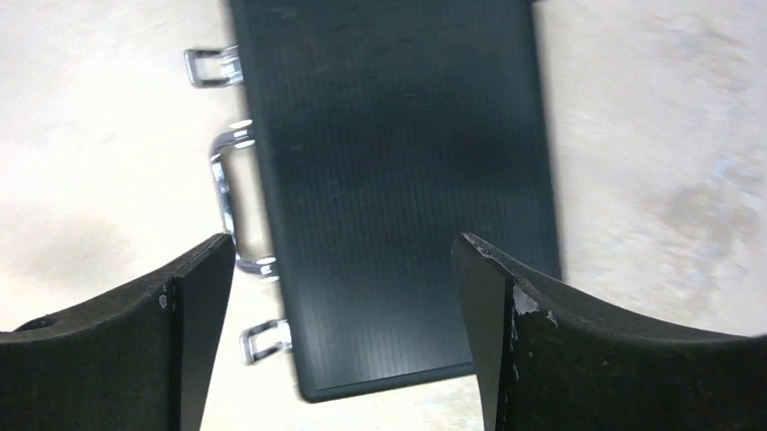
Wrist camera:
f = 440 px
the silver latch at pixel (205, 81) lateral side vs the fingertips	left
the silver handle at pixel (258, 269) lateral side vs the fingertips	left
remaining stroke from the fingertips to the silver latch at pixel (205, 81)	8.0 in
approach-axis distance from fingertips to the silver handle at pixel (258, 269)	3.8 in
